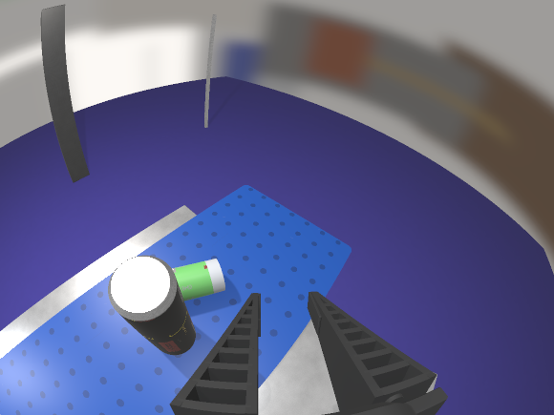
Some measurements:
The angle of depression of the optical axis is 41 deg.
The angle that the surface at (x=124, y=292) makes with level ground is 0 deg.
